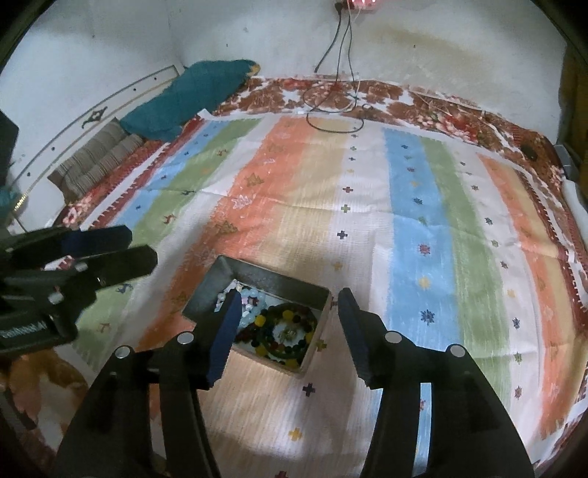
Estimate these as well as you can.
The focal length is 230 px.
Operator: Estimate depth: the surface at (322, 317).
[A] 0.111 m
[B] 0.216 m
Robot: B
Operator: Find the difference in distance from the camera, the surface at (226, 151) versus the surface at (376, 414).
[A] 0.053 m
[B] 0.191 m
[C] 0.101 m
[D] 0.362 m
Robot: D
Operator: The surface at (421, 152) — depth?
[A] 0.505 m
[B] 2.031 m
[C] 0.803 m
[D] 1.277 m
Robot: A
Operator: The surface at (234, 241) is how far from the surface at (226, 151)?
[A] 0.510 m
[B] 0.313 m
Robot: B
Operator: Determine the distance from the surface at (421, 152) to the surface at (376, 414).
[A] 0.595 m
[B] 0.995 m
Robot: A
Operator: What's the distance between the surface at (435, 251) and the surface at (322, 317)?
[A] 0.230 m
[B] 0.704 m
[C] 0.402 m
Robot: A
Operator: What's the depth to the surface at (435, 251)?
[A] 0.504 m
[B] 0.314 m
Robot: B
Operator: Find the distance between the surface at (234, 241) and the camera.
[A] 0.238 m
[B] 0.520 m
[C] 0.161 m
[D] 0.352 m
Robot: D
